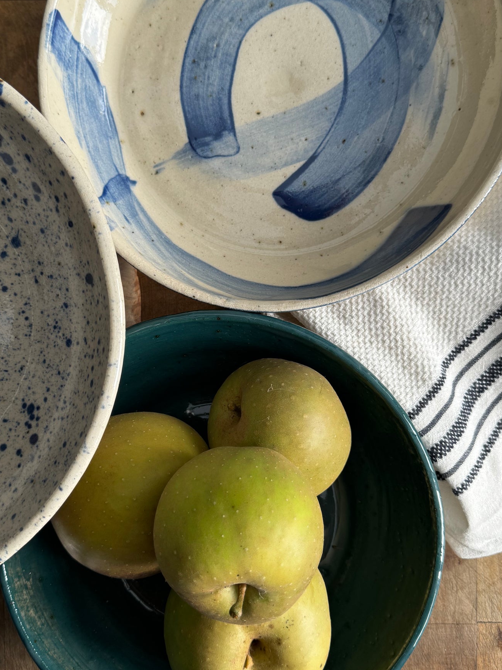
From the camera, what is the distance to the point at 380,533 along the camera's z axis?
0.50 metres

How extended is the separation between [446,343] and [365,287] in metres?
0.11

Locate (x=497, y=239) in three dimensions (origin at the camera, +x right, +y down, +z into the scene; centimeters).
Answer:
(17, -7, 51)

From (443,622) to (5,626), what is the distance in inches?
12.2

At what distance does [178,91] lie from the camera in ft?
1.70

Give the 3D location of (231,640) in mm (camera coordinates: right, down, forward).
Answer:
(-11, 173, 416)

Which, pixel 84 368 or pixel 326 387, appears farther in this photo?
pixel 326 387

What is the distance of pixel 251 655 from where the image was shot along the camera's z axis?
44cm

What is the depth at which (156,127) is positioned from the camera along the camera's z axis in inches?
20.5

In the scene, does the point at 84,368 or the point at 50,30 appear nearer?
the point at 84,368

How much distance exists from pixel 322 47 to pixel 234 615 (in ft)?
1.23

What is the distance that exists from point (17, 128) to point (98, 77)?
0.54ft

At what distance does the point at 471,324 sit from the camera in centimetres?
52

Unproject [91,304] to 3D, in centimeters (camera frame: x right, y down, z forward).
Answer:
(-8, -2, 38)

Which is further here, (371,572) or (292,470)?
(371,572)

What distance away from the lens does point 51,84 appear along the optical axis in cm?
47

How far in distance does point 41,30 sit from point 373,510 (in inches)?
15.4

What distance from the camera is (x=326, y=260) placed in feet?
1.68

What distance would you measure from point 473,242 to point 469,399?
0.11m

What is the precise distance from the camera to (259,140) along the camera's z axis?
517 millimetres

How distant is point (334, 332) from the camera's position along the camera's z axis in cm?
51
